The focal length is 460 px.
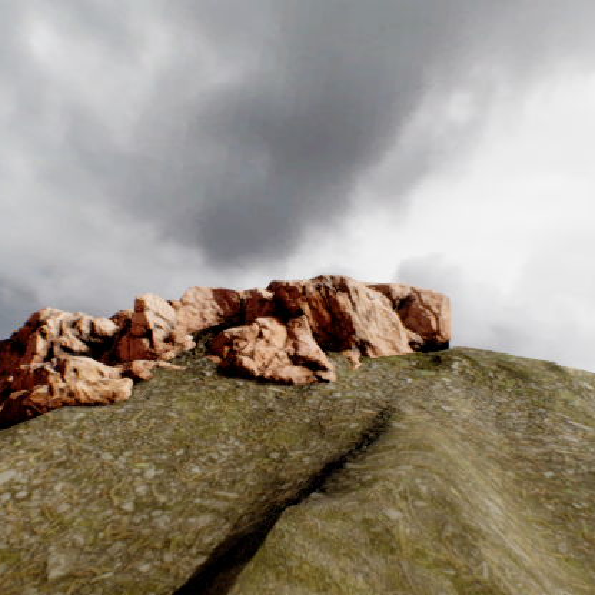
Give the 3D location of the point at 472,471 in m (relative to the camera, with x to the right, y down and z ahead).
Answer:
(10.28, 10.37, 26.04)

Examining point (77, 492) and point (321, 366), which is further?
point (321, 366)

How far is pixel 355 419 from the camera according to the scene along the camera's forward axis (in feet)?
119

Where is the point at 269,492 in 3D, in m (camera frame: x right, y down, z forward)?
(-1.64, 11.52, 25.40)

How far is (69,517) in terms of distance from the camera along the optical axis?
24385mm

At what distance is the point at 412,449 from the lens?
2478 cm

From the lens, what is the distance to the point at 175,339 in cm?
5609

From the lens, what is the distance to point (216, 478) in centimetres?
2873

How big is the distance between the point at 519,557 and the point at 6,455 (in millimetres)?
31148

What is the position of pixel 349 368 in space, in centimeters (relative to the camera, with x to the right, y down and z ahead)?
(595, 851, 5207)

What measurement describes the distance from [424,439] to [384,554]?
12.2m

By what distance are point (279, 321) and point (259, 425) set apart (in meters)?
20.8

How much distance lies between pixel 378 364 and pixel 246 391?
1744cm

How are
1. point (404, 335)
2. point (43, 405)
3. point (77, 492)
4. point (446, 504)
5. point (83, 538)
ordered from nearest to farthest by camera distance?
point (446, 504), point (83, 538), point (77, 492), point (43, 405), point (404, 335)

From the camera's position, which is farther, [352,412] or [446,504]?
[352,412]

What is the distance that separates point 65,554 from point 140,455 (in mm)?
10450

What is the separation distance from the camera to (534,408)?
4567 centimetres

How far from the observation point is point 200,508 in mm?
24939

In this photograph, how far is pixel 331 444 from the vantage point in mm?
31327

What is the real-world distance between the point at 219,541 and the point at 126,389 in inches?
928

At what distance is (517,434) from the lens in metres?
38.8

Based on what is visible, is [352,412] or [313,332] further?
[313,332]

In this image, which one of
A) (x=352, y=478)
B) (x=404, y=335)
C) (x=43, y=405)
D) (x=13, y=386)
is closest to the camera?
(x=352, y=478)
